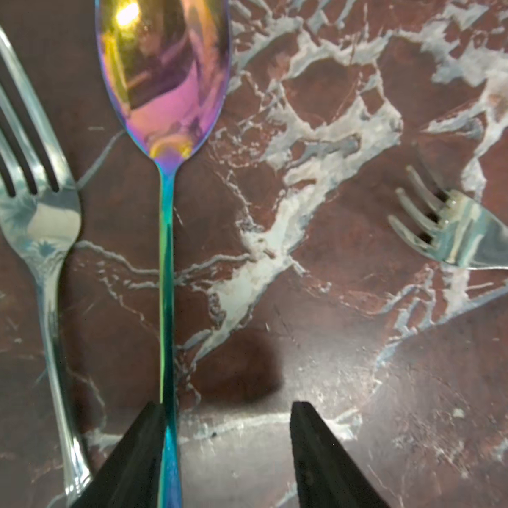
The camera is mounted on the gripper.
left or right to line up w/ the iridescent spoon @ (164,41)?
left
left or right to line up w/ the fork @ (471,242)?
right
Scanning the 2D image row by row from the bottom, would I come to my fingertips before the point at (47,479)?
no
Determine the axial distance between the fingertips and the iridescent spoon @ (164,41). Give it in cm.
about 3.7 centimetres
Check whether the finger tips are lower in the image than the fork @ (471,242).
yes
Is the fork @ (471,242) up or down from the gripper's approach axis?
up
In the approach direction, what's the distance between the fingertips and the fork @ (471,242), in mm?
about 35 millimetres
